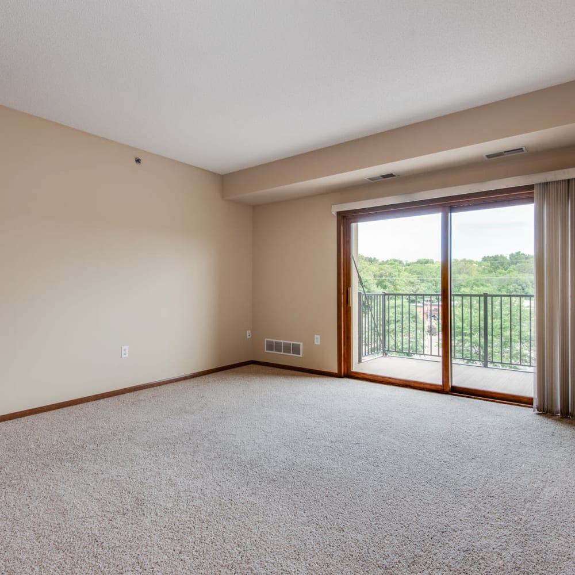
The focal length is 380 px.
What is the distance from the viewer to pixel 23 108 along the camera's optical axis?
3.04 m

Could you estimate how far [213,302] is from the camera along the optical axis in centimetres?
476

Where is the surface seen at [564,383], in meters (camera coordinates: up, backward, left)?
(-0.78, -3.07, -2.24)

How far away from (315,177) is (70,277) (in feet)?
8.30

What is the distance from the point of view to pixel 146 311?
4.02 metres

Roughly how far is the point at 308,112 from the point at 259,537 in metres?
2.91

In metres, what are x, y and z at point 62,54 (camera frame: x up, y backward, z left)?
(1.43, -2.33, 1.38)

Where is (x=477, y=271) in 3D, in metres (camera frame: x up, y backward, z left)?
(0.16, -3.71, -1.86)

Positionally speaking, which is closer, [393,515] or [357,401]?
[393,515]

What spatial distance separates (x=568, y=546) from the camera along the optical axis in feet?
5.10

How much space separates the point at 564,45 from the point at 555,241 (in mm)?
1489

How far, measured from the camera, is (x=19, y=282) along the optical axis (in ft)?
10.1

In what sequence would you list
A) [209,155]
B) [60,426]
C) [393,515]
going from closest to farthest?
[393,515] < [60,426] < [209,155]

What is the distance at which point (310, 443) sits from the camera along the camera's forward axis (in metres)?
2.57

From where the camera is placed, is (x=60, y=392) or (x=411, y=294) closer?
(x=60, y=392)

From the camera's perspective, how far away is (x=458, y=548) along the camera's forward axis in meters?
1.54

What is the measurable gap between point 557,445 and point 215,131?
363 cm

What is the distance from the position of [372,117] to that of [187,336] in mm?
3022

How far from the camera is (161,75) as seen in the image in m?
2.55

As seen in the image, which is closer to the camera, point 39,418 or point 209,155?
point 39,418

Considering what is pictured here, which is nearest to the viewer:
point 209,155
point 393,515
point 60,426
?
point 393,515

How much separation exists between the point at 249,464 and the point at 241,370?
264 cm

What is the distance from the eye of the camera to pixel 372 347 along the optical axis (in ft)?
16.0
